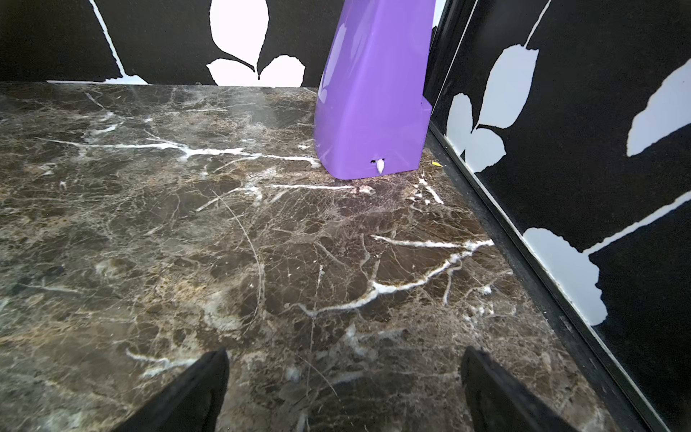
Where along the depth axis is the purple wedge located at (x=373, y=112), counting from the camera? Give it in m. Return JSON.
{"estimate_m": 0.205}
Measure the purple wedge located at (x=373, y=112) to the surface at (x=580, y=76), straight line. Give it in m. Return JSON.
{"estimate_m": 0.214}
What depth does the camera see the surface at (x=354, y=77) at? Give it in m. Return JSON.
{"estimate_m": 0.190}
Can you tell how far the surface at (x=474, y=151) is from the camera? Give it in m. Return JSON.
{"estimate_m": 0.360}
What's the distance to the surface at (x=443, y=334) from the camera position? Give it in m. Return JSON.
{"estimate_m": 0.171}
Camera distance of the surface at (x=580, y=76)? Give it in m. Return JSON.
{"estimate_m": 0.237}
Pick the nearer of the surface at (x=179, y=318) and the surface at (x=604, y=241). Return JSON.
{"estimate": "surface at (x=179, y=318)"}
